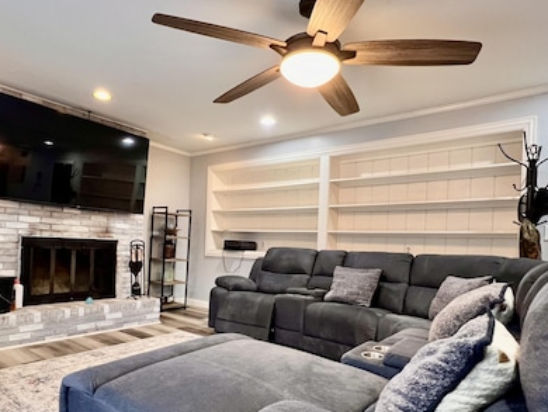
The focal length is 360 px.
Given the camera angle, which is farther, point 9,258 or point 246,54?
point 9,258

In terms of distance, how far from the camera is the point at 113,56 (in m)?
3.01

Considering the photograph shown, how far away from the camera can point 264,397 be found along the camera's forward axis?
1.20 m

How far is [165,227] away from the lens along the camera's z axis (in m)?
5.23

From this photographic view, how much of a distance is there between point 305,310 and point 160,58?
8.02 feet

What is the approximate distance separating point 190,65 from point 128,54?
474 millimetres

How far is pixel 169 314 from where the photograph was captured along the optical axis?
194 inches

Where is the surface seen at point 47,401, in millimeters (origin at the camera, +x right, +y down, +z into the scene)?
(-1446, 1244, 2101)

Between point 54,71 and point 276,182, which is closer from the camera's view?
point 54,71

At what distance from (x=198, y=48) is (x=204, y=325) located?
3060mm

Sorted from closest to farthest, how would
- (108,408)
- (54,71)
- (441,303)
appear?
(108,408)
(441,303)
(54,71)

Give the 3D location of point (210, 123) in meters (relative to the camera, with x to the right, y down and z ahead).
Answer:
(-0.79, -0.96, 4.54)

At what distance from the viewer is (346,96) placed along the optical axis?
2716 millimetres

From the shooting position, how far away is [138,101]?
155 inches

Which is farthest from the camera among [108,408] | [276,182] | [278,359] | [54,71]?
[276,182]

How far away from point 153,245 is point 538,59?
15.6 feet

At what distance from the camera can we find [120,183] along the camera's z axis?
454 centimetres

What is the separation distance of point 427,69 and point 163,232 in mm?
3888

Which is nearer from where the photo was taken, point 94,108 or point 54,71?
point 54,71

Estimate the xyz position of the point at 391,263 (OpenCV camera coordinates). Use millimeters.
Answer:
(1125, 584, 3545)

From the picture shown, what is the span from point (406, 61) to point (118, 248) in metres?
3.91

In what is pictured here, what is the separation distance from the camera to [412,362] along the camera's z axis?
3.44ft

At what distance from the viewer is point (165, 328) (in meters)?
4.13
